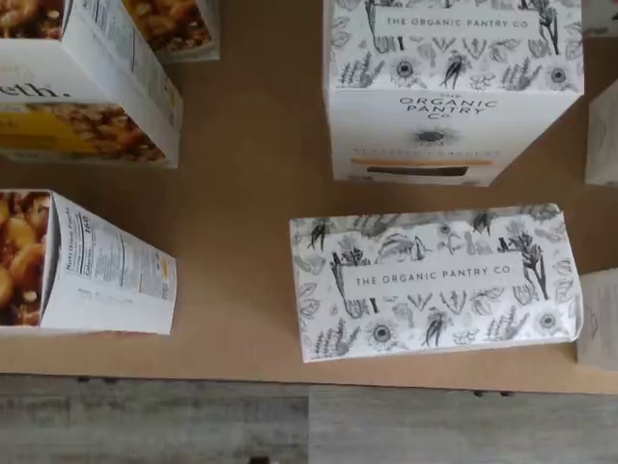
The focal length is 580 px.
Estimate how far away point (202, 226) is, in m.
0.449
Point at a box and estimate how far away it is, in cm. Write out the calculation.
Pixel: (442, 87)
Edges: (326, 92), (581, 92)
Size in the image = 581 - 326 = 255 px
Real size ≈ 11.8 cm
Distance from the camera = focal length × real size / size in the image = 580 × 11.8 / 255 = 26.8 cm
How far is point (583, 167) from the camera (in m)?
0.450
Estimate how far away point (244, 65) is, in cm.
47.0
